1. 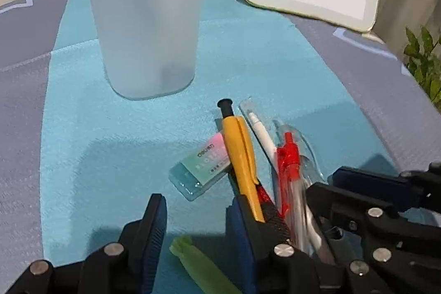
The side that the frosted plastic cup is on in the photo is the left.
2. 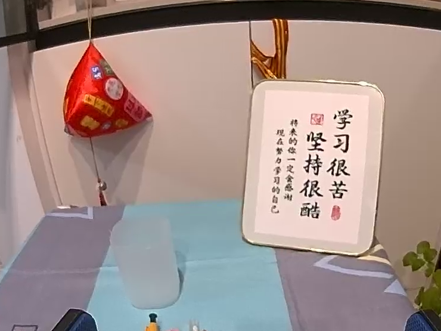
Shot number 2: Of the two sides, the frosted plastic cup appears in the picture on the left.
